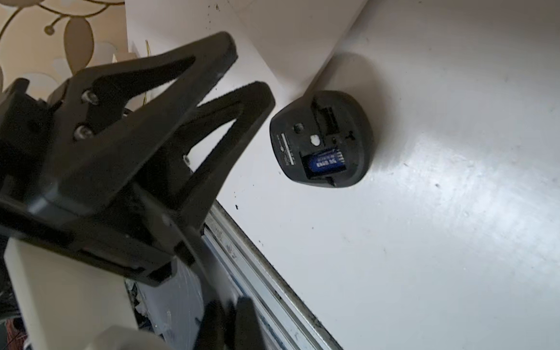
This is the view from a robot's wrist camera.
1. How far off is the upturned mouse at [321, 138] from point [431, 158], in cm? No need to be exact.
6 centimeters
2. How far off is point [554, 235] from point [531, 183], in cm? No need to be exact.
2 centimeters
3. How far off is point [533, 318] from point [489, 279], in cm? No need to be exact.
2 centimeters
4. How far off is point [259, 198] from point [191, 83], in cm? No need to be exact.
20 centimeters
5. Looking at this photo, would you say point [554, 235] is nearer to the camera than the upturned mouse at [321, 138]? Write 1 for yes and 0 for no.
1
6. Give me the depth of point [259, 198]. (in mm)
325 millimeters
